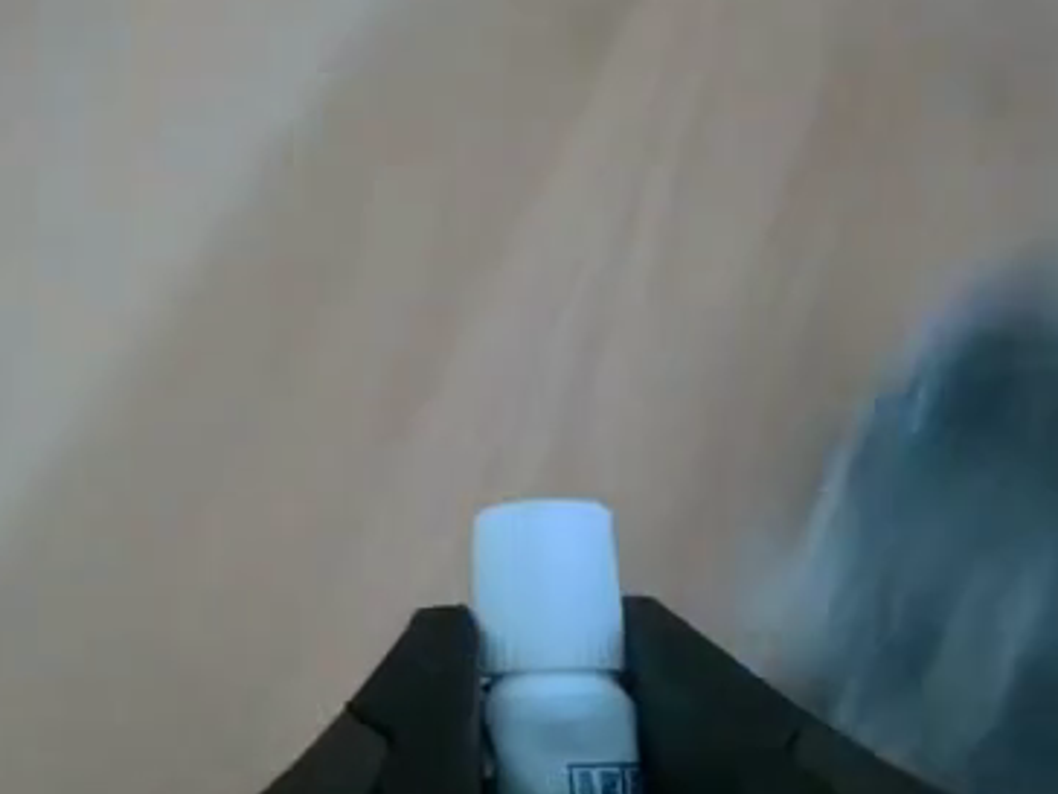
Edge to edge, the white cap at (547, 580) spans 1.4 centimeters.
Looking through the camera, the small white-capped tube at (550, 778) is about 7.9 centimeters away.
The 3D distance between the small white-capped tube at (550, 778) and the white cap at (547, 580) comes to 1.9 centimeters.
